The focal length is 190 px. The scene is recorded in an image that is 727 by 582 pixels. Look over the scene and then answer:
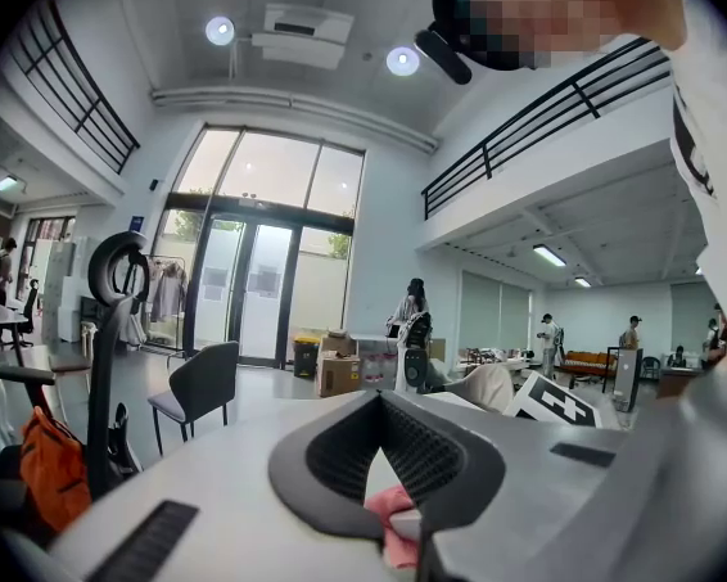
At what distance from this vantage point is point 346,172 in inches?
145.93

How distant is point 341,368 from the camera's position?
2295 mm

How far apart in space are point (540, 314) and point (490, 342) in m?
2.541

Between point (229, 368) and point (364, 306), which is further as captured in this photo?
point (364, 306)

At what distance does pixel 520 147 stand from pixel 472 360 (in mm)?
4151

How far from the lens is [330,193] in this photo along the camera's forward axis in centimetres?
356.4

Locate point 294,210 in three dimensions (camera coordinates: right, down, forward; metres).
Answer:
(-1.248, -1.459, 3.296)

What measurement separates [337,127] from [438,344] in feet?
16.126

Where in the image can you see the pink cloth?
(393, 509)

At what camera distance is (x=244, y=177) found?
3.061 meters

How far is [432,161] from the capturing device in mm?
3786

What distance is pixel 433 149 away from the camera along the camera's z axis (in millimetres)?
3684

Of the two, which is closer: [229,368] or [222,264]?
[229,368]

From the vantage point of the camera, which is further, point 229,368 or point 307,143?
point 307,143

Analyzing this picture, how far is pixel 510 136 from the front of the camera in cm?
189.5

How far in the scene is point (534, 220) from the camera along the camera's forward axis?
1.918m

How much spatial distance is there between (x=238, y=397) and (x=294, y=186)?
3495 mm

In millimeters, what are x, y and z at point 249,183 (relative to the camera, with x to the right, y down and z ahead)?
(-2115, -1987, 3088)
